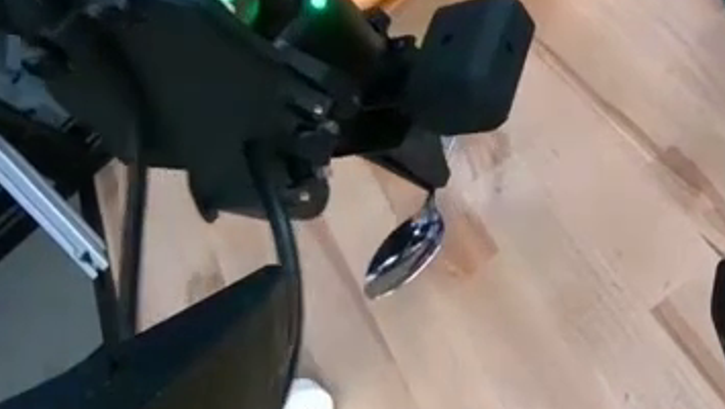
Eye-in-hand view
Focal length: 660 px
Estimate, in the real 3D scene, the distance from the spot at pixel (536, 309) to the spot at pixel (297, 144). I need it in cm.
16.5
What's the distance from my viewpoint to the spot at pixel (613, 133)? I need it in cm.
36.2
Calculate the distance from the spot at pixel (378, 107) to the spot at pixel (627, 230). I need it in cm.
14.7
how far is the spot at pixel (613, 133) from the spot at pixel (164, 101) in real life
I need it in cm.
25.0
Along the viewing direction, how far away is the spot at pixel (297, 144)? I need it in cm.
26.6
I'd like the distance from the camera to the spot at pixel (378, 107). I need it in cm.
30.7
